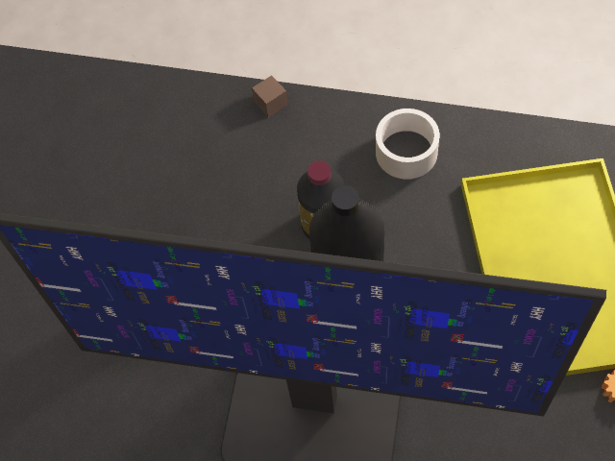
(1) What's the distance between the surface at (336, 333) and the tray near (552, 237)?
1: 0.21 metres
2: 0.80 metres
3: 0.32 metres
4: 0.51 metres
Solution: 4
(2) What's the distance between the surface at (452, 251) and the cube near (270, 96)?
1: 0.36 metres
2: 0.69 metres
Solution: 1
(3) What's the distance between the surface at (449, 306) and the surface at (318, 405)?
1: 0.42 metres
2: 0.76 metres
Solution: 1
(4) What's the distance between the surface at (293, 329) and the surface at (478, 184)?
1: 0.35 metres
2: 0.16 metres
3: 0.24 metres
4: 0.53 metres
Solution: 4
